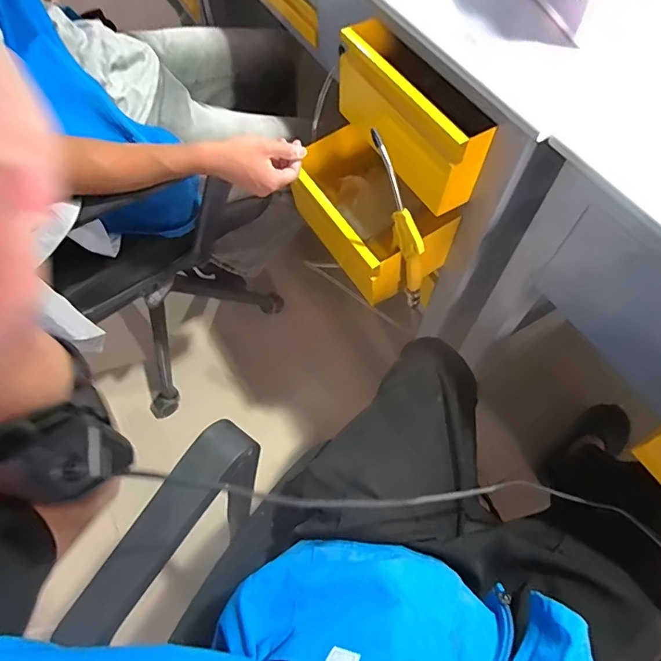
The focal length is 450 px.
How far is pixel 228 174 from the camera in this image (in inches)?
24.94

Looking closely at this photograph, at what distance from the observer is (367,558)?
1.605 ft

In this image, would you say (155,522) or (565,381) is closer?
(155,522)

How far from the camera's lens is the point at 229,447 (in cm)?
51.4

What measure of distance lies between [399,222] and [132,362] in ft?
3.065

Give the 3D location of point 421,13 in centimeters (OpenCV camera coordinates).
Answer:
(11.1, -38.7, 54.7)

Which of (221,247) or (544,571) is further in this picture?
(221,247)

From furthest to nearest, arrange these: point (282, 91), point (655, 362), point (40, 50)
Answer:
1. point (655, 362)
2. point (282, 91)
3. point (40, 50)

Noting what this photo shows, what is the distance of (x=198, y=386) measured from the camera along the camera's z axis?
1.215m

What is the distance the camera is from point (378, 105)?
0.753 m

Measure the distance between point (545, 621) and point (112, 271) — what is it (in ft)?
2.554

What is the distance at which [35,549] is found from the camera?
27.9cm

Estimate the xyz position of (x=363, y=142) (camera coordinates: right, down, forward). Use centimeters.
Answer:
(6.0, -34.0, 81.2)

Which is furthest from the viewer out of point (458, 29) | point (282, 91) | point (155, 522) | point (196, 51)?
point (282, 91)

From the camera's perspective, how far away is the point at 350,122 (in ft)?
2.560

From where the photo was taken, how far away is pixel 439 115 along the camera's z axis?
692mm

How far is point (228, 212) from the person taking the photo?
794 mm

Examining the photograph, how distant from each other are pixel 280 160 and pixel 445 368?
398 mm

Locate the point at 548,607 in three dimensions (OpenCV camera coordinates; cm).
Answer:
(20.3, 25.9, 41.9)

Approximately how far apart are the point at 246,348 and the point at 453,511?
882 mm

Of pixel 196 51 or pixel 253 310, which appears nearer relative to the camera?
pixel 196 51

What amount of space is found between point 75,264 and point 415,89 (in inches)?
23.90

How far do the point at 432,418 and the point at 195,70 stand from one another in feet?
2.646
